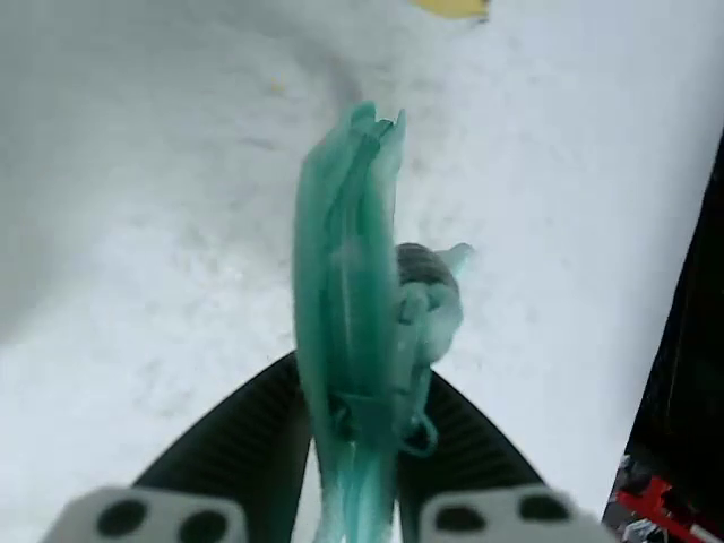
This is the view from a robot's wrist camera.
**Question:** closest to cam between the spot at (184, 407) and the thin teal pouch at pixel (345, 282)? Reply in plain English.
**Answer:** Depth-wise, of the spot at (184, 407) and the thin teal pouch at pixel (345, 282), the nearer is the thin teal pouch at pixel (345, 282).

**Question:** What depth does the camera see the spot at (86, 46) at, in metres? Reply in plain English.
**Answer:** The camera is separated from the spot at (86, 46) by 0.209 m.

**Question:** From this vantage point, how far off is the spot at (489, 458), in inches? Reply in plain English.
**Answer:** Seen from the camera, the spot at (489, 458) lies at a depth of 3.6 in.

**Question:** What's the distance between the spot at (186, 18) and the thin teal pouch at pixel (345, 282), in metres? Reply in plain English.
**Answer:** The Euclidean distance from the spot at (186, 18) to the thin teal pouch at pixel (345, 282) measures 0.166 m.

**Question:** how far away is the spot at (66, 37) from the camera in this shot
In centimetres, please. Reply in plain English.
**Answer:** The range from the camera to the spot at (66, 37) is 20.6 cm.

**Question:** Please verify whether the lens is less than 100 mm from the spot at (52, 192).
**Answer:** no

